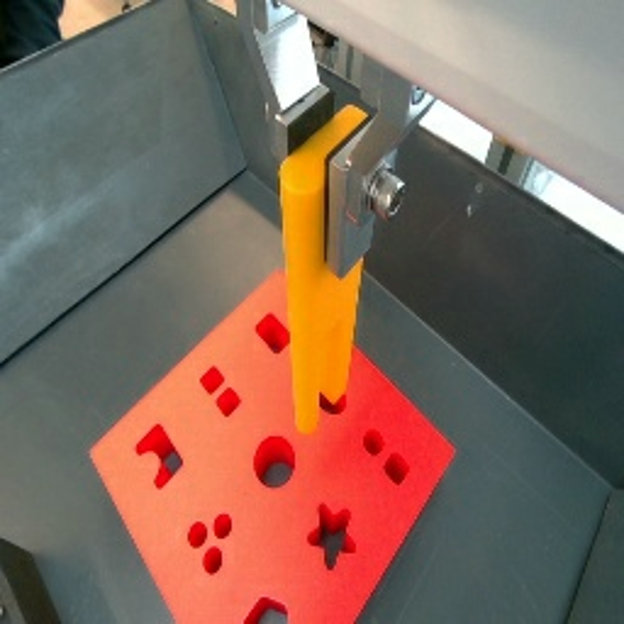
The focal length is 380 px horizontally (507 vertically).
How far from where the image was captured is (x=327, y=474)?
1.061 feet

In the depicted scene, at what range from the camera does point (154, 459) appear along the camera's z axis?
0.328 metres

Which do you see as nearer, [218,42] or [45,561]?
[45,561]

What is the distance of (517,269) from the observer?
1.183 ft

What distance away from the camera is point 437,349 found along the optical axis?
438 millimetres

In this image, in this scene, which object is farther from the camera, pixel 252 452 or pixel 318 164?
pixel 252 452

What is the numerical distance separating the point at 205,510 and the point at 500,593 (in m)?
0.258

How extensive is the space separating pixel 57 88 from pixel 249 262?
267 millimetres

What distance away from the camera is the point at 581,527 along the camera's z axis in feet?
1.149

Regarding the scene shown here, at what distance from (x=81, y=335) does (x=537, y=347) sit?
49.9 centimetres

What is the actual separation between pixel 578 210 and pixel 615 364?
4.70 inches

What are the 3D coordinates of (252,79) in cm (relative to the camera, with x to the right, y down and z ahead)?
(-6.9, -22.7, 49.2)

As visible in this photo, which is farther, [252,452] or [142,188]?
[142,188]

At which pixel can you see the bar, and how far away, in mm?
(318, 269), 149 mm

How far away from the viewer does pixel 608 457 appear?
36.0 cm

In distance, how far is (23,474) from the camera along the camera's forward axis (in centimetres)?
37.2

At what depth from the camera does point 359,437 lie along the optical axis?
33.9 cm

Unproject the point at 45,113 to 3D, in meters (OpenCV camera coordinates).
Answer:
(-0.298, -0.171, 0.432)
